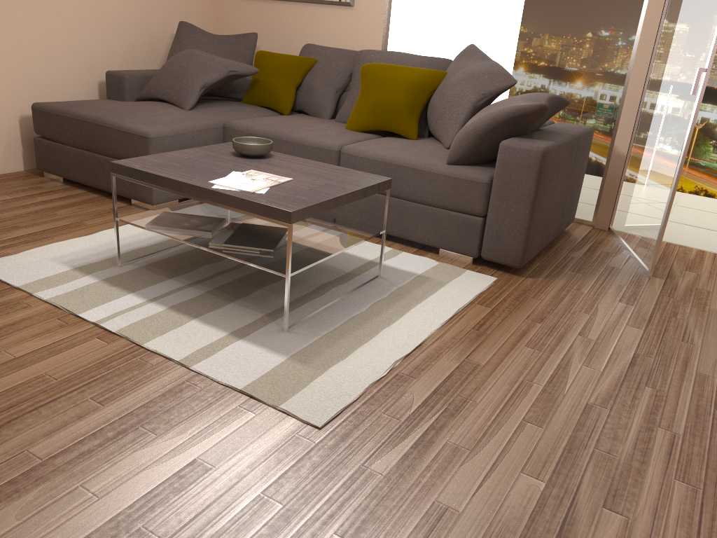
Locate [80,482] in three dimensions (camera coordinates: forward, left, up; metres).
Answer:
(1.80, 0.80, -0.62)

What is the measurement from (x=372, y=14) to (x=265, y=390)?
12.7 feet

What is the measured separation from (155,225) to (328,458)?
1604mm

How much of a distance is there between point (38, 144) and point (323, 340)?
314cm

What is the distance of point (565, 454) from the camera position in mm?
2110

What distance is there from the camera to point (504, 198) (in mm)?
3487

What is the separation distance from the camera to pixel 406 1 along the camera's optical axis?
16.5 feet

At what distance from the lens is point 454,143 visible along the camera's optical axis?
3.62 m

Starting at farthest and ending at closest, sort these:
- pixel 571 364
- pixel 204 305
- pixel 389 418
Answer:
pixel 204 305
pixel 571 364
pixel 389 418

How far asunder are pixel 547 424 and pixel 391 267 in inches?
58.9

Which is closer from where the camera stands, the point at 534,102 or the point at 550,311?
the point at 550,311

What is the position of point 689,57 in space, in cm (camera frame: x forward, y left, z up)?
(360, -192, 122)

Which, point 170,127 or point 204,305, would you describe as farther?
point 170,127

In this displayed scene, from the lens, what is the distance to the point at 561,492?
1.93 metres

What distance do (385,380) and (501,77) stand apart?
2.34 metres

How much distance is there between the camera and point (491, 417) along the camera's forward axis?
2272 mm

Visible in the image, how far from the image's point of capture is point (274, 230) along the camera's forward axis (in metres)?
3.12

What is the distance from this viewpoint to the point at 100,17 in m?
5.01

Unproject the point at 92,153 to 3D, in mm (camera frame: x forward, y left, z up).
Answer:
(4266, 1826, 791)

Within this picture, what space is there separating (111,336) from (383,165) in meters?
1.94

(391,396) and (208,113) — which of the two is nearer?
(391,396)

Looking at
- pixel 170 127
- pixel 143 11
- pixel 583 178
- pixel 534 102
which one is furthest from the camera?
pixel 143 11

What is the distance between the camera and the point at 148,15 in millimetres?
5393
